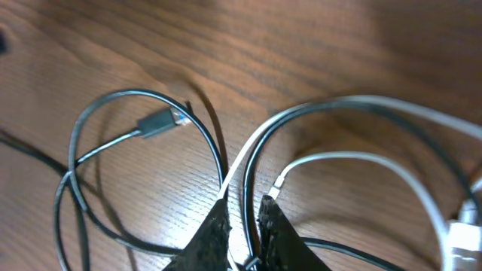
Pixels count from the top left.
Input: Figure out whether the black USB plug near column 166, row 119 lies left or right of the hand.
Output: Left
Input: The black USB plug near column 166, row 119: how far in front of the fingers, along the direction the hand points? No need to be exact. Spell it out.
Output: Ninety-nine millimetres
